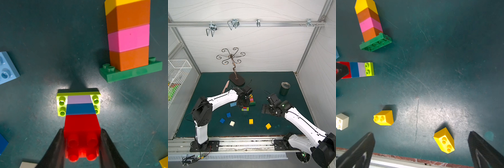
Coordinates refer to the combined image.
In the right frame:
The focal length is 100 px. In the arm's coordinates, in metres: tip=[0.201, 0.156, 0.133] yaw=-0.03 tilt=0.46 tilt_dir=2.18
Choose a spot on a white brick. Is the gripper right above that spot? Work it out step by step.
White brick: at (340, 121)
Where the gripper would land: (435, 102)
Offset right in the image ≈ -0.266 m
Offset up in the image ≈ -0.070 m
Image right, in the arm's axes = (cos(yaw), sin(yaw)) = (cos(-0.03), sin(-0.03)) = (1.000, -0.030)
Image up, in the arm's axes = (-sin(yaw), cos(yaw)) = (0.030, 1.000)
Move = offset right × image right + offset up × image up = -0.266 × (1.000, -0.030) + (-0.070) × (0.030, 1.000) = (-0.268, -0.062) m
Goal = tip + move = (0.201, 0.156) + (-0.268, -0.062) = (-0.067, 0.094) m
Length of the move = √((-0.268)² + (-0.062)²) = 0.275 m
Lined up (within 0.02 m)? 0.275 ≥ 0.02, so no
